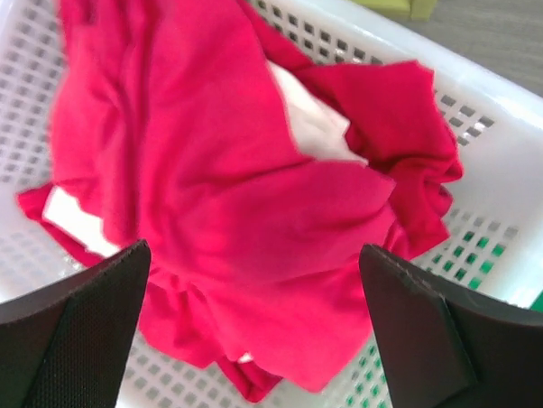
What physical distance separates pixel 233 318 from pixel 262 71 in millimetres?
143

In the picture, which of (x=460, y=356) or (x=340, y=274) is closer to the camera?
(x=460, y=356)

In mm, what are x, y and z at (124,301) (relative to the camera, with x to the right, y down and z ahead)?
(-49, 33, 118)

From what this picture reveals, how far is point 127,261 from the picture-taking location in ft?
0.399

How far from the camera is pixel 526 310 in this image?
81mm

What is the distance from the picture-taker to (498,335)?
0.212 ft

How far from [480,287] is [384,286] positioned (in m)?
0.084

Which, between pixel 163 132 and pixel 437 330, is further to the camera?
pixel 163 132

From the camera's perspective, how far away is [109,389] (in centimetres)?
10.5

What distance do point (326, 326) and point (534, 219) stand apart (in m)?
0.116

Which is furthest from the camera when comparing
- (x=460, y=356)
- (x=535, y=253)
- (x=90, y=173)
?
(x=90, y=173)

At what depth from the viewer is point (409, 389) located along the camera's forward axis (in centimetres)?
10.1

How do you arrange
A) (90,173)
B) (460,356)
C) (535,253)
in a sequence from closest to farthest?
(460,356) < (535,253) < (90,173)

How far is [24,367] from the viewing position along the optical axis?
6.7 cm

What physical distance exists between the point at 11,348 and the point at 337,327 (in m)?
0.168

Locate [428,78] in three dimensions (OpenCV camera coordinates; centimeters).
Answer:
(7.7, -6.1, 17.3)

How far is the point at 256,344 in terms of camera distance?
208mm

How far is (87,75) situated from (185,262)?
0.133 m

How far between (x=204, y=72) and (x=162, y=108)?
0.105ft

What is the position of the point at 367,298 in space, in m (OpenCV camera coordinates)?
(0.038, 0.037, 0.138)

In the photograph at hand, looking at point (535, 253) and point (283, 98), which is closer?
point (535, 253)

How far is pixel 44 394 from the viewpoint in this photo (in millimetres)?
73

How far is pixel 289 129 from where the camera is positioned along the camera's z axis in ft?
0.646
